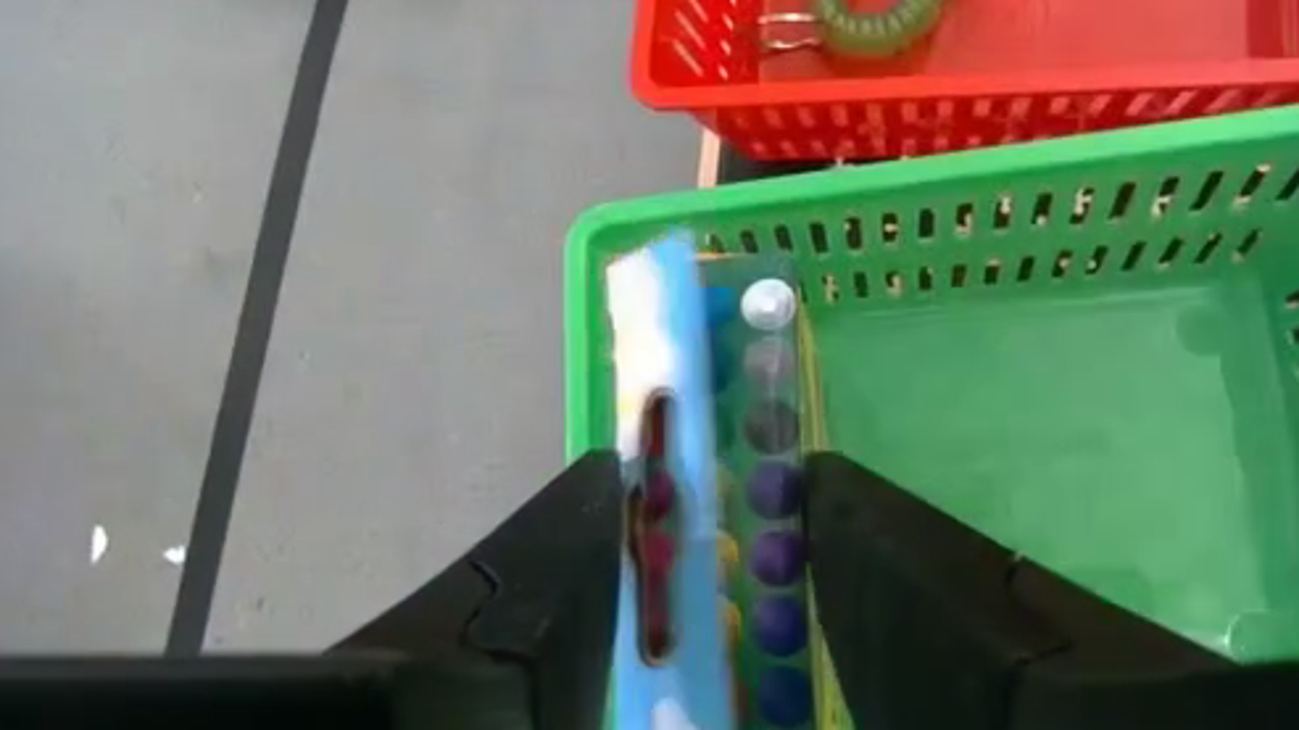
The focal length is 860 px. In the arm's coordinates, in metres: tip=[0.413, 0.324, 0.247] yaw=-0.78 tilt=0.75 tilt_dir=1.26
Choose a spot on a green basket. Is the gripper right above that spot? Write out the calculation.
Green basket: pixel (1144, 314)
Spot straight below the gripper: (718, 496)
Error right in the picture ≈ 0.068 m
Error up in the picture ≈ 0.048 m
Picture right, in the arm's axes = (cos(yaw), sin(yaw)) = (cos(-0.78), sin(-0.78)) = (0.711, -0.703)
Picture up, in the arm's axes = (-sin(yaw), cos(yaw)) = (0.703, 0.711)
Move = error right × picture right + error up × picture up = 0.068 × (0.711, -0.703) + 0.048 × (0.703, 0.711) = (0.082, -0.014) m
Goal = tip + move = (0.413, 0.324) + (0.082, -0.014) = (0.495, 0.310) m
Distance to move = √(0.082² + (-0.014)²) = 0.083 m
Lined up (within 0.02 m)? 0.083 ≥ 0.02, so no
